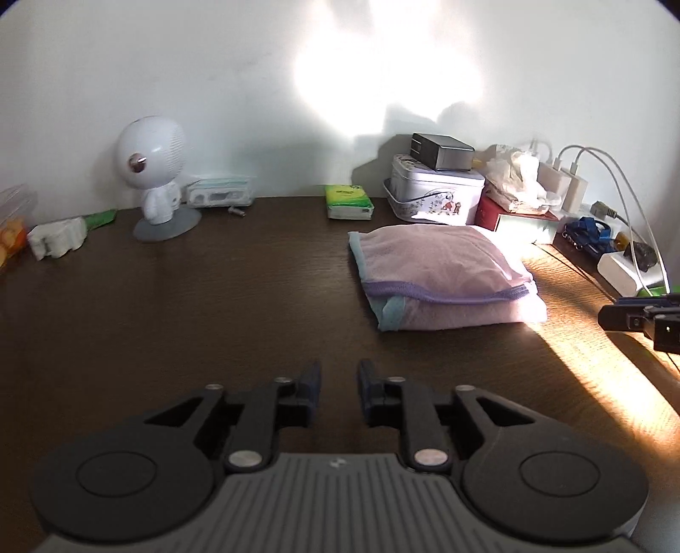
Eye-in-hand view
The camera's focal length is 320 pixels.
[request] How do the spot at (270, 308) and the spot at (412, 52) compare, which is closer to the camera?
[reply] The spot at (270, 308).
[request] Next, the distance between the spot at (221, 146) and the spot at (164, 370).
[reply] 287 millimeters.
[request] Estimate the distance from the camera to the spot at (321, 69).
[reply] 303 millimeters.
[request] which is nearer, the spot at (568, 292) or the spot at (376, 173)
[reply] The spot at (568, 292).
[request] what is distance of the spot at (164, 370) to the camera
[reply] 183 millimeters.
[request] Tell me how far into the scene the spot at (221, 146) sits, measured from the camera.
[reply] 350 millimeters.
